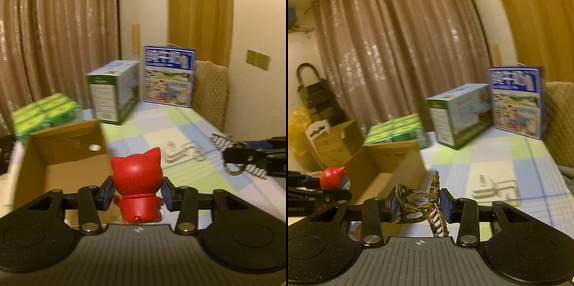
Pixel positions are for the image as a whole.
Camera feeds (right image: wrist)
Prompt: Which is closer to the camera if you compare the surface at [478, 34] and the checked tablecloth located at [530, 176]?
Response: The checked tablecloth located at [530, 176].

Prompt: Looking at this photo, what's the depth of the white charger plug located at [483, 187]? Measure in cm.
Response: Approx. 40.0 centimeters.

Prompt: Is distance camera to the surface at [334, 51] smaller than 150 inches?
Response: Yep.

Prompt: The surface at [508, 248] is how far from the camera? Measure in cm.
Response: Approx. 4.7 centimeters.

